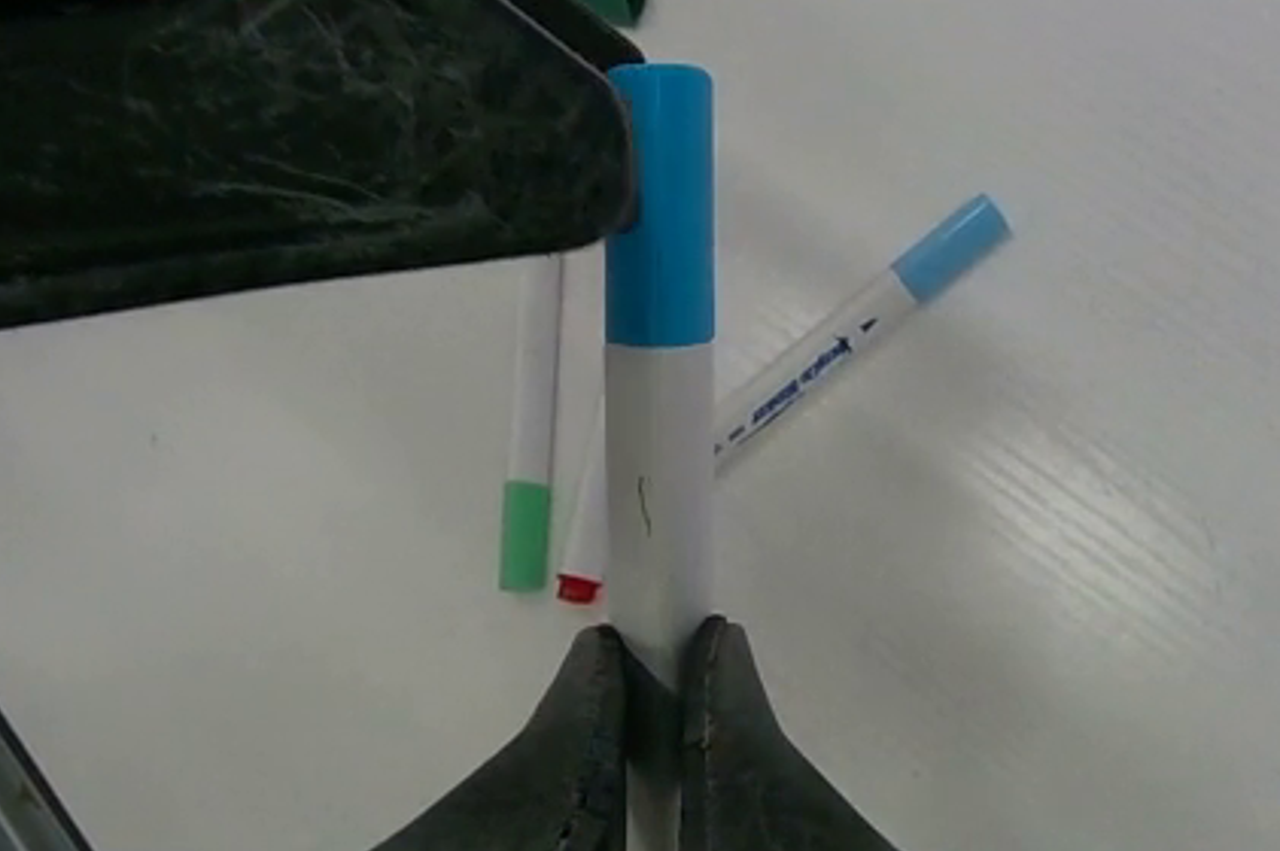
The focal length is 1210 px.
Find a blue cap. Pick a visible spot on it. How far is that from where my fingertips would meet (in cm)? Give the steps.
Where the fingertips would meet: at (668, 653), depth ≈ 14.9 cm
Blue cap: at (971, 229), depth ≈ 30.5 cm
Ahead = object depth - fingertip depth = 30.5 - 14.9 = 15.6 cm
Right of the fingertips ≈ 7.1 cm
Down from the fingertips ≈ -8.8 cm
Straight-line distance = √(ahead² + right² + down²) = √(15.6² + 7.1² + (-8.8)²) = 19.3 cm
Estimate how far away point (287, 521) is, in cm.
37.8
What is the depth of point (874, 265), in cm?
31.8
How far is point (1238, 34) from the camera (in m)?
0.294
